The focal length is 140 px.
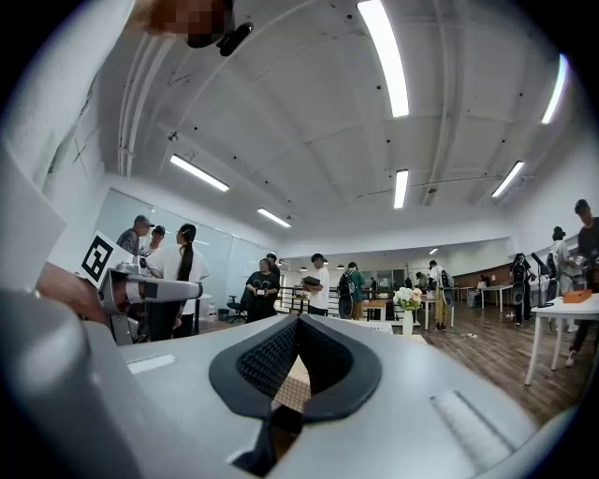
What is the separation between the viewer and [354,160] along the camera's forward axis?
2.65m

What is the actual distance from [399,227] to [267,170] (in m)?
3.79

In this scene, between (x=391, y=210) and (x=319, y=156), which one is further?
(x=391, y=210)

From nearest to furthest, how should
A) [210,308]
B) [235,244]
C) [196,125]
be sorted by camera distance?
1. [196,125]
2. [210,308]
3. [235,244]

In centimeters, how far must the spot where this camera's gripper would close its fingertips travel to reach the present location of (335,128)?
282.9

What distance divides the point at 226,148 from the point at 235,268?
299.3 centimetres

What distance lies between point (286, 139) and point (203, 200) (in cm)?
250.3

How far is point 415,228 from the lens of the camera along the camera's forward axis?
10.486 feet

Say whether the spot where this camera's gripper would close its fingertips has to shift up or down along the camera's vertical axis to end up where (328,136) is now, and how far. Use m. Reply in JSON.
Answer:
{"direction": "up", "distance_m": 1.939}

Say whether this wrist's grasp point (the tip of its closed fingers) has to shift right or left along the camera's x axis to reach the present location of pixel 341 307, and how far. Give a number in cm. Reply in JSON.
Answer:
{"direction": "right", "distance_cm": 77.2}

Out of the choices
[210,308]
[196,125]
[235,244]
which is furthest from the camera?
[235,244]

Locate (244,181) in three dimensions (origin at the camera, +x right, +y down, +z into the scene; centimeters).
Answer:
(-139.8, -150.1, 328.4)

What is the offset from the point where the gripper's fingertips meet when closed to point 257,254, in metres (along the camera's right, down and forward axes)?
(-1.366, 0.398, 4.367)

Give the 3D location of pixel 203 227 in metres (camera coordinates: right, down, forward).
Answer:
(-2.343, -0.302, 3.036)

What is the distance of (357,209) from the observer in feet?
13.98

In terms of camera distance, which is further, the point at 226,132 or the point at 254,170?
the point at 254,170

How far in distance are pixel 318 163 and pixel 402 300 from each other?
2.93m

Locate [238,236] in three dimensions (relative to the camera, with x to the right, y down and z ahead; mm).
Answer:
(-1794, -116, 3900)

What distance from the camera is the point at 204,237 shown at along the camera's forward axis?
3036 mm

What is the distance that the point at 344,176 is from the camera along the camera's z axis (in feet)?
10.27

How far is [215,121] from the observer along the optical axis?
5.953 feet

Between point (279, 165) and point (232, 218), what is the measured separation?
202.8 centimetres

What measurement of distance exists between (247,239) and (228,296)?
5.747 feet

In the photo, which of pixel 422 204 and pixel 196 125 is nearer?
pixel 196 125

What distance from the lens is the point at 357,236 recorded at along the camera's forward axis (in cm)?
405.2

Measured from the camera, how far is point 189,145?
7.023 feet

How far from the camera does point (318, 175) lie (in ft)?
10.46
